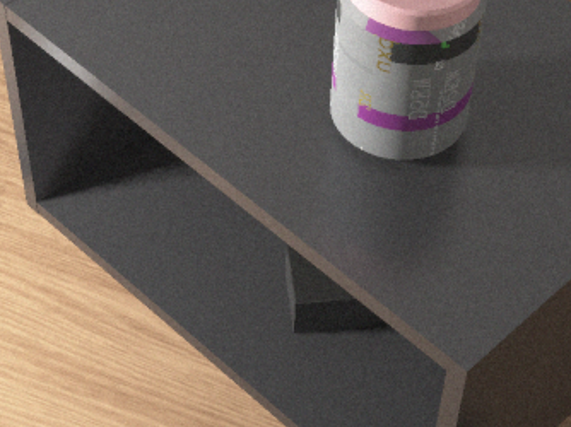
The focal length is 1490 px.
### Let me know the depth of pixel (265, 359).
103.1 centimeters.

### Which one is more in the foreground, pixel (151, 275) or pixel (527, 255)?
Pixel (527, 255).

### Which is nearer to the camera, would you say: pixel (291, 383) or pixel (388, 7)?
Pixel (388, 7).

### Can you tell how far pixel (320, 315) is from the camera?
103.2 centimeters.

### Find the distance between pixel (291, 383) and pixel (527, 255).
23.6 centimeters.

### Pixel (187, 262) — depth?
108.5 centimeters.

